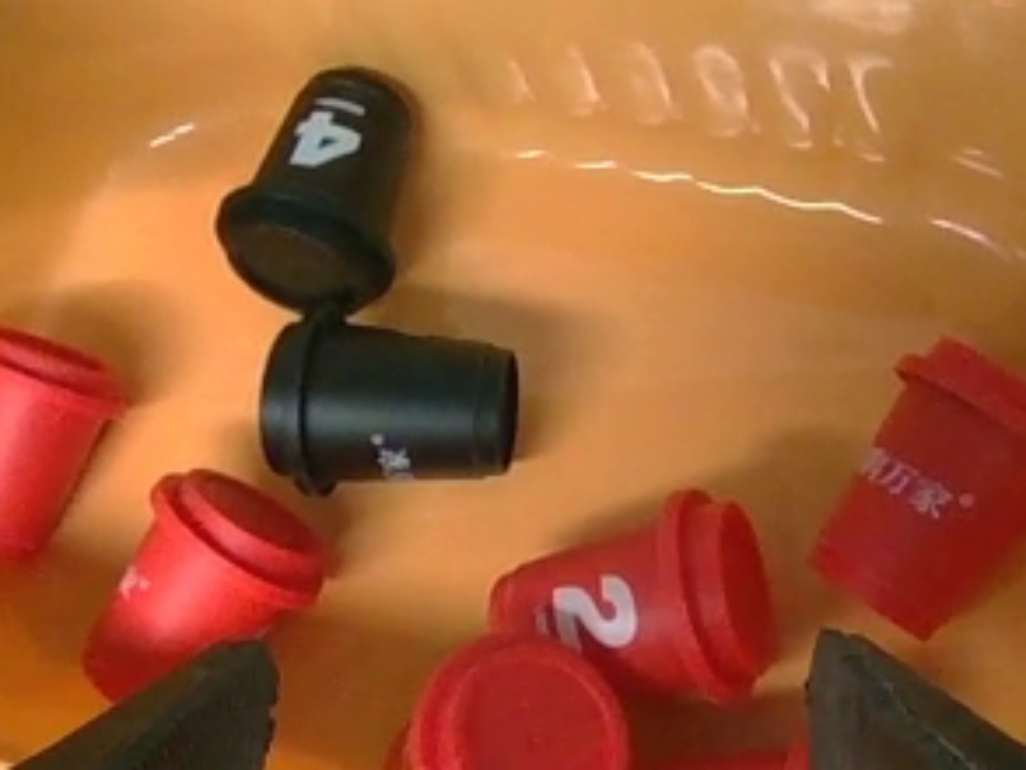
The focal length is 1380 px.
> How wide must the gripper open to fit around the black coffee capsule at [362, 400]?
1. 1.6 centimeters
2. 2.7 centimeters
2
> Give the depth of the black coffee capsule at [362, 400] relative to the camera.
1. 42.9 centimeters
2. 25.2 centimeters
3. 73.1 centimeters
2
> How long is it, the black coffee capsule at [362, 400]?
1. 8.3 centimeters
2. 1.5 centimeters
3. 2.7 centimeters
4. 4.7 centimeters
4
